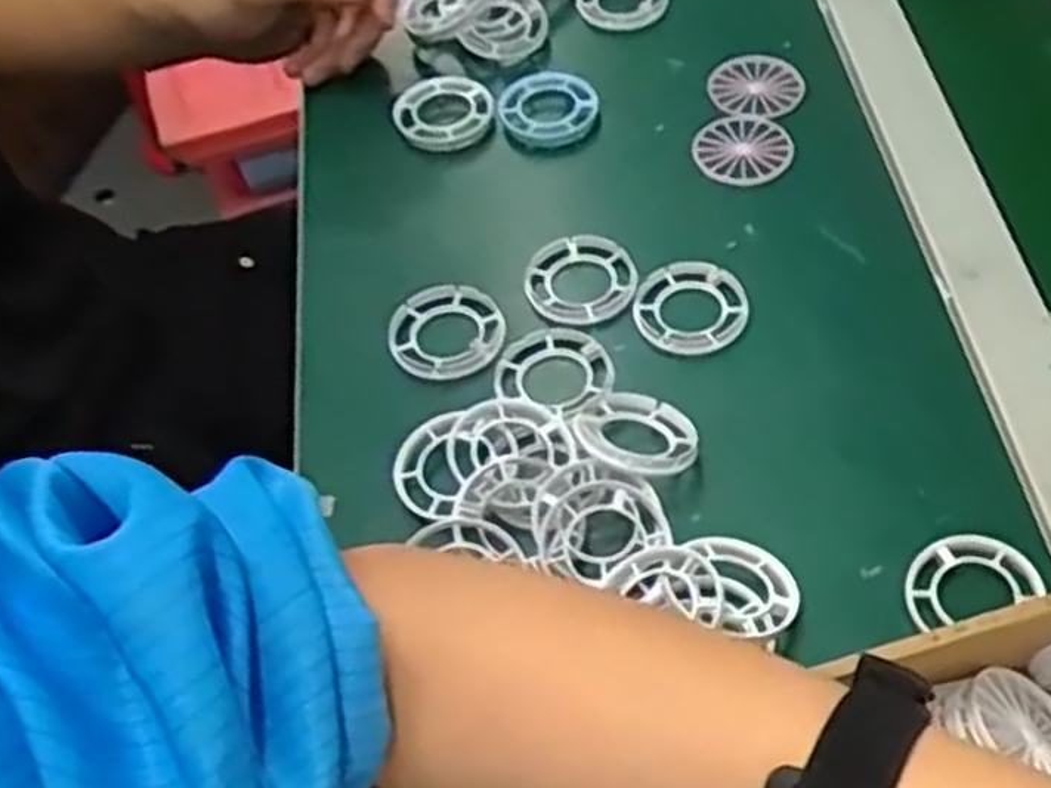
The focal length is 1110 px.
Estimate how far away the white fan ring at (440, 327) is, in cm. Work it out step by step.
Edges: (386, 333), (507, 333)
Physical size: about 5.5 cm
Size in pixels = 507 - 386 = 121 px
Distance = focal length * physical size / size in pixels = 1110 * 5.5 / 121 = 50.5 cm
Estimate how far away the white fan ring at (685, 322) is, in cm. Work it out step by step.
Edges: (631, 308), (750, 308)
Physical size: about 5.5 cm
Size in pixels = 750 - 631 = 119 px
Distance = focal length * physical size / size in pixels = 1110 * 5.5 / 119 = 51.3 cm
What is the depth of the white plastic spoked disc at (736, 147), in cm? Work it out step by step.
Edges: (690, 150), (795, 150)
Physical size: about 5.4 cm
Size in pixels = 795 - 690 = 105 px
Distance = focal length * physical size / size in pixels = 1110 * 5.4 / 105 = 57.1 cm
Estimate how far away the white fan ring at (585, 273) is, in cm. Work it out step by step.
Edges: (523, 281), (639, 281)
Physical size: about 5.5 cm
Size in pixels = 639 - 523 = 116 px
Distance = focal length * physical size / size in pixels = 1110 * 5.5 / 116 = 52.6 cm
